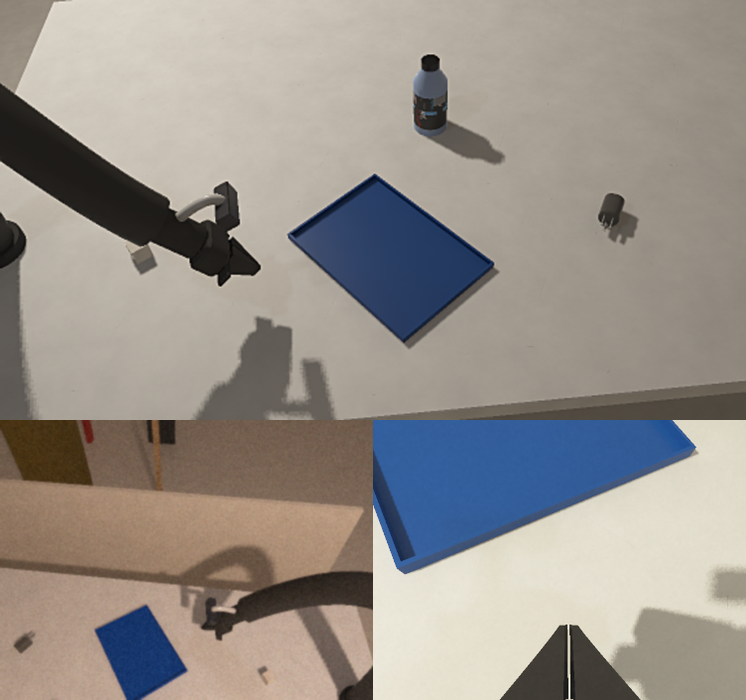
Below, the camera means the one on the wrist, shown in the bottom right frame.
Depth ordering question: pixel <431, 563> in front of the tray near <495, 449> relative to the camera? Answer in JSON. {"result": true}
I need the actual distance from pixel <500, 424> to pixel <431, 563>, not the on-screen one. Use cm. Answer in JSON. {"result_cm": 13.5}
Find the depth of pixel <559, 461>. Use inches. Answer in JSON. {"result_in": 8.6}
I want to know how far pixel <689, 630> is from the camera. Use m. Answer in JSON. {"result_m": 0.175}
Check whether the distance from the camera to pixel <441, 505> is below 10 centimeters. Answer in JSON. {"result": false}
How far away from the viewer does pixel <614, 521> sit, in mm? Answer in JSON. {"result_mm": 203}
